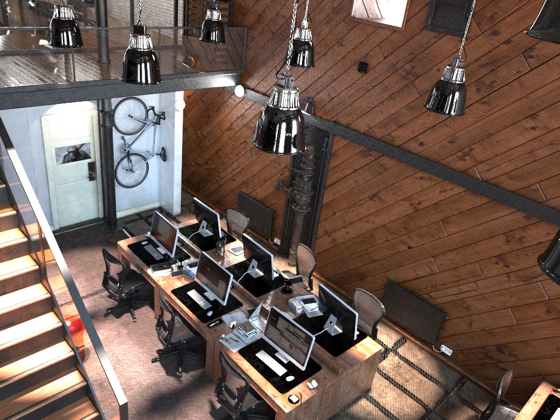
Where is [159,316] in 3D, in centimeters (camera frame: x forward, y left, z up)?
(661, 164, -145)

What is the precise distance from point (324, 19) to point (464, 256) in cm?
407

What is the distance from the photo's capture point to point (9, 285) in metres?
5.24

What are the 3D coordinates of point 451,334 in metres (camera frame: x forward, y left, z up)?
(7.17, -2.54, -1.84)

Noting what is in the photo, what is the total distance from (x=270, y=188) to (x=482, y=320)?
4389 mm

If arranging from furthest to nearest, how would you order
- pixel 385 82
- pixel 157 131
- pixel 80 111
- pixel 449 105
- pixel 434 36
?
pixel 157 131, pixel 80 111, pixel 385 82, pixel 434 36, pixel 449 105

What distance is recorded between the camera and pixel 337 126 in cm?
768

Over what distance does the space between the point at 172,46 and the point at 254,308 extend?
432 cm

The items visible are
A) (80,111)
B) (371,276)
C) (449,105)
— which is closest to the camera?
(449,105)

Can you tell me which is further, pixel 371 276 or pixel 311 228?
pixel 311 228

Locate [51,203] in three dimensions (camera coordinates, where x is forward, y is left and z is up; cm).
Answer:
(901, 424, 13)

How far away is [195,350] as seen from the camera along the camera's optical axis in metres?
6.97

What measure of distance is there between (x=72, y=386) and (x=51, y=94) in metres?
4.03

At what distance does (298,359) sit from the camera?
5.79m

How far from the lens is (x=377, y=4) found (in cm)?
733

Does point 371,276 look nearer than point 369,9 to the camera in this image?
No

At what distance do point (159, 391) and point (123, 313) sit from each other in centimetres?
168

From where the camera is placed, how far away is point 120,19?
351 inches

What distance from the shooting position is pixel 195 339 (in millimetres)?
7125

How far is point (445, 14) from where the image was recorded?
6.06 m

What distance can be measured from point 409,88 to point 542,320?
3477mm

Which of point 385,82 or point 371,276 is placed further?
point 371,276

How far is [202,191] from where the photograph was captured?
11015 millimetres
